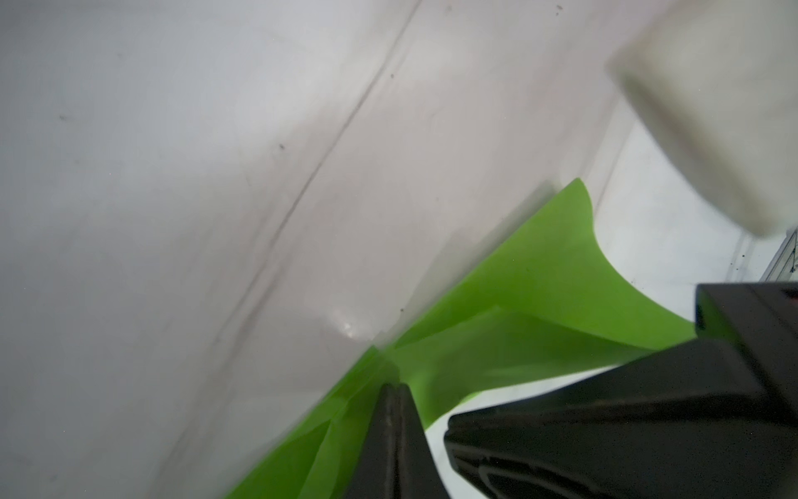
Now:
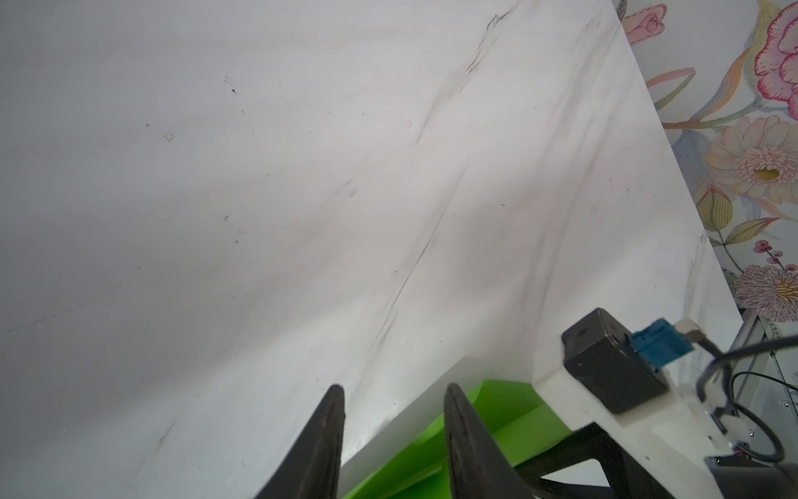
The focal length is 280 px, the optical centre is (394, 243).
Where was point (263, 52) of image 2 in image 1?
out of view
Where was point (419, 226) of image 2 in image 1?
[353, 20]
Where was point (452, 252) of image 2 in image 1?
[440, 107]
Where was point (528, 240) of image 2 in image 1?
[590, 99]
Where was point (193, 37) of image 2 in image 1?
out of view
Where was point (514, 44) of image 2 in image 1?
out of view
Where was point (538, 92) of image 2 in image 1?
out of view
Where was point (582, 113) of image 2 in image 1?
out of view
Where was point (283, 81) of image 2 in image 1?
out of view
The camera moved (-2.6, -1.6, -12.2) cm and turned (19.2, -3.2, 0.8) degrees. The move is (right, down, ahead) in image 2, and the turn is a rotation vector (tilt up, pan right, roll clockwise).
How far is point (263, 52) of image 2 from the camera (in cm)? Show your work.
Match in image 1: out of view, so can't triangulate
Depth by eye ≈ 18.8 cm
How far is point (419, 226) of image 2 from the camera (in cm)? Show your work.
Match in image 1: (353, 20)
Lens distortion: small, but non-square pixels can throw off triangulation
Depth by eye ≈ 21.4 cm
